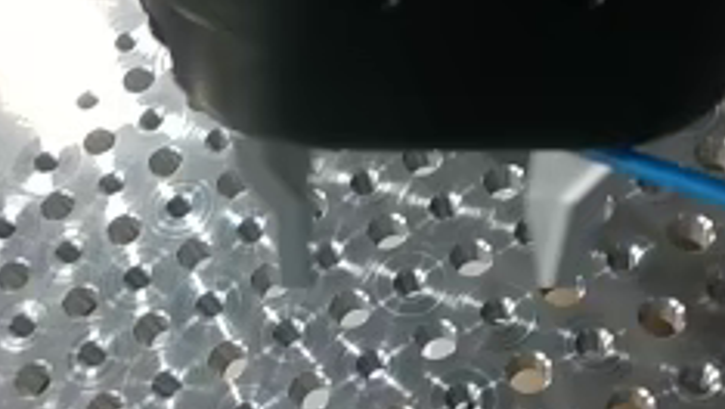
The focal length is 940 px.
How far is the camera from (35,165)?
9.34 inches

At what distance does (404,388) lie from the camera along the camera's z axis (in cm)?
19.0

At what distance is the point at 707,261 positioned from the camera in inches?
7.51

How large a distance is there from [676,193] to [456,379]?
0.061 meters

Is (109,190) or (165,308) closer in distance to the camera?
(165,308)

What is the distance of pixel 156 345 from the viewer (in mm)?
206

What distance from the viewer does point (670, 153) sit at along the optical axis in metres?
0.204

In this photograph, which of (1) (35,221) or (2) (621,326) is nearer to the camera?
(2) (621,326)

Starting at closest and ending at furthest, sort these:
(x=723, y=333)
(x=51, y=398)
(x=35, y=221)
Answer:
(x=723, y=333)
(x=51, y=398)
(x=35, y=221)

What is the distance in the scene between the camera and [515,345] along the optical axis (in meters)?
0.190

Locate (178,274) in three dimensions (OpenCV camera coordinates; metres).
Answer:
(-0.042, 0.016, 0.214)

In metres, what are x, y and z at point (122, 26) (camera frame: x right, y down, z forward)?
(-0.065, -0.048, 0.255)

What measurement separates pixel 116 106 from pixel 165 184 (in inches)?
1.17

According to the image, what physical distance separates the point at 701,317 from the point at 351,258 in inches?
2.87

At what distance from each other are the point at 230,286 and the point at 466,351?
0.180 ft

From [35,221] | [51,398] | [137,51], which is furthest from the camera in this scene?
[137,51]

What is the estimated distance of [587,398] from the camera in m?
0.182

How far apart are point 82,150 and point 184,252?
4.4 centimetres

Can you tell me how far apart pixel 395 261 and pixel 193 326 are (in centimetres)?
4.7

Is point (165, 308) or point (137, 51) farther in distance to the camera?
point (137, 51)

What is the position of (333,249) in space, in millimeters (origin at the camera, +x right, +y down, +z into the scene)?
(-7, 10, 209)

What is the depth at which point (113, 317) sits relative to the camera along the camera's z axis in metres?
0.211

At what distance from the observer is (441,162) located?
0.702 feet
